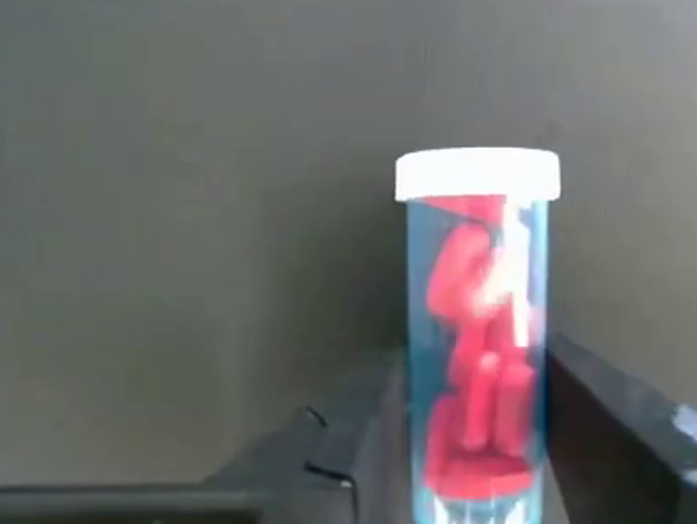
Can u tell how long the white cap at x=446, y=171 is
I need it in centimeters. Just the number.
2.6
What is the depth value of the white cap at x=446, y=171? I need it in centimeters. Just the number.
8.7
